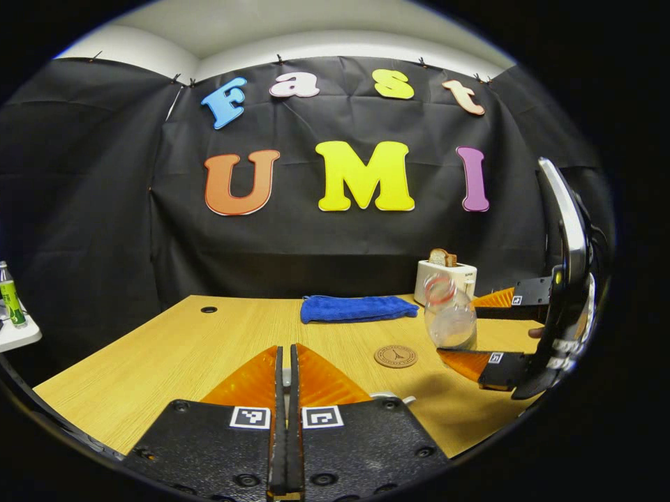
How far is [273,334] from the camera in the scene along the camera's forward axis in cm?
48.3

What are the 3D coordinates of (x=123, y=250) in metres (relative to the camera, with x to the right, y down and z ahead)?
(-0.778, -0.009, 0.551)

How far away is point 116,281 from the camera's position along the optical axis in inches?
20.34

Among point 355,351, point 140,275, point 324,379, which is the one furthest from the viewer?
point 140,275

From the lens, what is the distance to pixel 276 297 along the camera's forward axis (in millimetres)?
767

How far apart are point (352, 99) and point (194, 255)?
0.991 metres

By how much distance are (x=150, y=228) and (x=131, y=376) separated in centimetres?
73.9

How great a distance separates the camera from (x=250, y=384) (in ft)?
0.287

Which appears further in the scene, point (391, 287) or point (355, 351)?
point (391, 287)

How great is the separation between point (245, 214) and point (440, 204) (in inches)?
28.62

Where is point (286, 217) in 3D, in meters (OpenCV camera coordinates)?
(-0.165, -0.132, 0.753)

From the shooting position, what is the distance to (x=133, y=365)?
0.738 ft

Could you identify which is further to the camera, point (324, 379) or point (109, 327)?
point (109, 327)

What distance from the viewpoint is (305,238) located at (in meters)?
0.754

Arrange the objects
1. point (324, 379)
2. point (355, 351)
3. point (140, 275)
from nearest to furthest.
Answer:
point (324, 379) → point (355, 351) → point (140, 275)

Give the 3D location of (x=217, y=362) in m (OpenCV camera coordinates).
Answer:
(-0.210, 0.241, 0.327)

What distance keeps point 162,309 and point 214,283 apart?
1.004 ft

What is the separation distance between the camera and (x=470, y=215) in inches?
30.27

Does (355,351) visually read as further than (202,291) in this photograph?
No

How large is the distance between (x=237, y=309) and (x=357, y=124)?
88.2 cm

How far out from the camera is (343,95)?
0.739 m

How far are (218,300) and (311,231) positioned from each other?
42.8cm

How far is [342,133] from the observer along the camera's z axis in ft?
2.458
